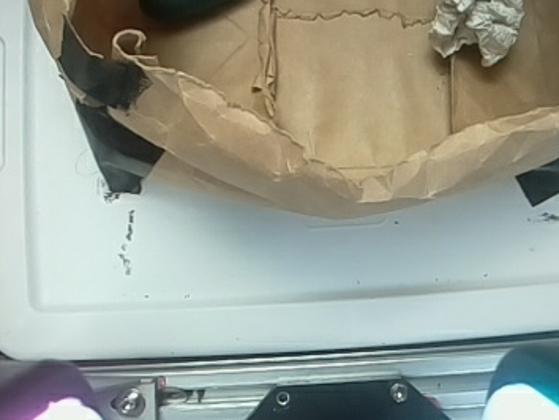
Q: How far do you reckon pixel (24, 95) is from the crumpled paper wad at pixel (477, 2) (centimetres)? Number only.
A: 25.7
Q: Distance of pixel (382, 338) from the lens (centimetres)? Number only.
A: 28.2
Q: What's the distance from my viewpoint to pixel (449, 403) (centimetres)? Number only.
A: 28.0
